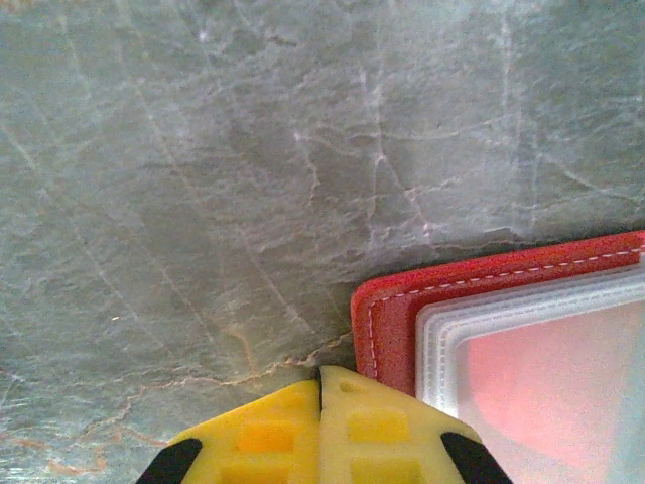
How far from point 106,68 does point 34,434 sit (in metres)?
0.086

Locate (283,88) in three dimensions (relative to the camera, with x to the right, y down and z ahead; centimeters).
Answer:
(-0.5, -2.5, 6.4)

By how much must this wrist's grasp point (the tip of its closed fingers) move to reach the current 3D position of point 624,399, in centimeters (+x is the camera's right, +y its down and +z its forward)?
(7.2, 0.3, 0.0)

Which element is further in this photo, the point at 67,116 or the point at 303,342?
the point at 303,342

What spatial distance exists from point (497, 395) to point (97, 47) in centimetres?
10.1

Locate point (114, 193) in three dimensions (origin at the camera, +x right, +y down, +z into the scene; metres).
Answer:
(-0.036, -0.009, 0.069)

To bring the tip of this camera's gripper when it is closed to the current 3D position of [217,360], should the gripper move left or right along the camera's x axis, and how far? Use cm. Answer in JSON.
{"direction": "left", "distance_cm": 2.3}

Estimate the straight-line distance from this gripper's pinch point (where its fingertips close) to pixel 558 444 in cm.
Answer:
6.2

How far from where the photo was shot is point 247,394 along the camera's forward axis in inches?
3.64

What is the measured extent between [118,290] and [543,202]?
8.5 centimetres

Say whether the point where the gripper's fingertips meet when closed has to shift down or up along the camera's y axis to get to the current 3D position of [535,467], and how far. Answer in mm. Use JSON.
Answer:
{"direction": "down", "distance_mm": 24}

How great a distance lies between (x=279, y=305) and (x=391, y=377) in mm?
29

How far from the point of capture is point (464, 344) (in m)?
0.079

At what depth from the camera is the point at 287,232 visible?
0.075 meters

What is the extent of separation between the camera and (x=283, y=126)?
6.6cm

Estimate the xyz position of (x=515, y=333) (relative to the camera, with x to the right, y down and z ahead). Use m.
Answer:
(0.040, 0.018, 0.080)

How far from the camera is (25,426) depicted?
3.60 inches

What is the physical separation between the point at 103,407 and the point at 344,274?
64 mm

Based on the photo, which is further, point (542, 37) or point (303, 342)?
point (303, 342)

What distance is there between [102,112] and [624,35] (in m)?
0.085

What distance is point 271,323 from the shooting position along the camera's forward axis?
8.4cm

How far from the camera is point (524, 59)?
0.211 feet

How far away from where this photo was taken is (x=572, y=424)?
0.096m

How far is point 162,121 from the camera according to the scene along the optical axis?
0.064 meters
